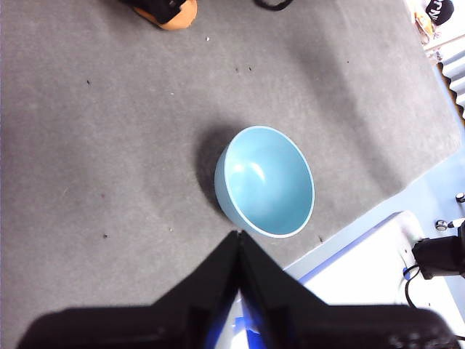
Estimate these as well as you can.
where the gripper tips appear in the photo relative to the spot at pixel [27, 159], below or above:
below
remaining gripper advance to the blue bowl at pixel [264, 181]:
26 centimetres
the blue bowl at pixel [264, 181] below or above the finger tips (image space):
above
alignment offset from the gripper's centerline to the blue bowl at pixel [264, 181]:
3 centimetres right, then 8 centimetres down
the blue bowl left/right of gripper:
right
